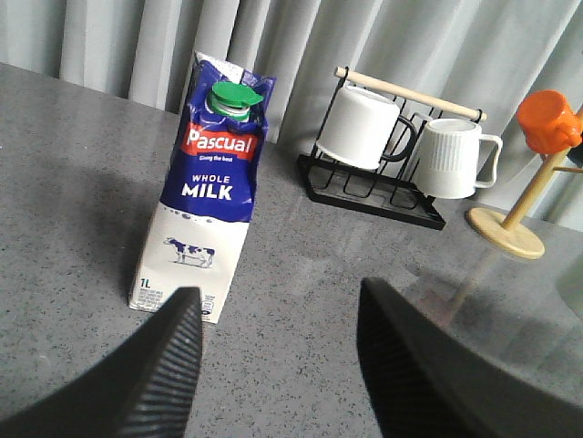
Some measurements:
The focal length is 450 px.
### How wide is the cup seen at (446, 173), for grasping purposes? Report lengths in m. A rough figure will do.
Approximately 0.11 metres

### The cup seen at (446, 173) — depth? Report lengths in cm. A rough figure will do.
Approximately 64 centimetres

